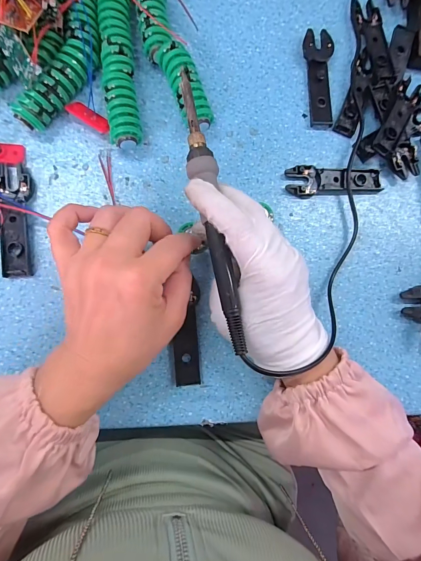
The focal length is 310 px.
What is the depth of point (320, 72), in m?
0.293
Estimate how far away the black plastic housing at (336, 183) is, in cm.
29.0
